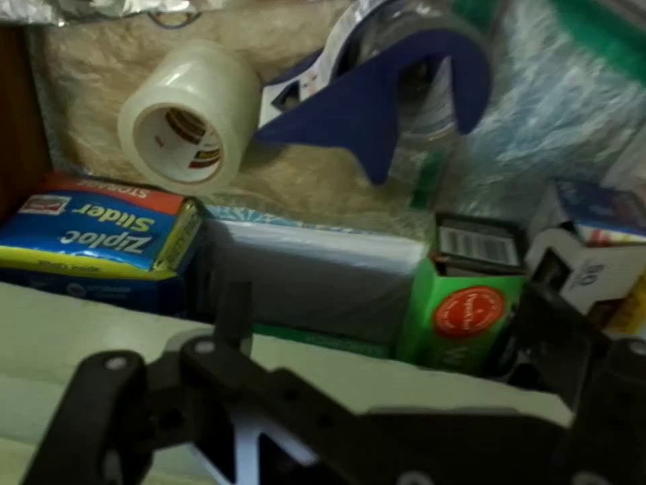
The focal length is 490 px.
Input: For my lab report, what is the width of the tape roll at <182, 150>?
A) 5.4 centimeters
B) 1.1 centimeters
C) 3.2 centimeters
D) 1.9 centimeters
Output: A
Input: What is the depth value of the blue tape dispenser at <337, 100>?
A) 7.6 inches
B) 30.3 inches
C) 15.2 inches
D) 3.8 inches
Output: A
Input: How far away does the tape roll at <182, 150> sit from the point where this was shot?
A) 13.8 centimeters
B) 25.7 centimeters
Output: B
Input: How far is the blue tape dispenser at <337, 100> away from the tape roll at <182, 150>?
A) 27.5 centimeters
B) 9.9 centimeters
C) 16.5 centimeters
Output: B
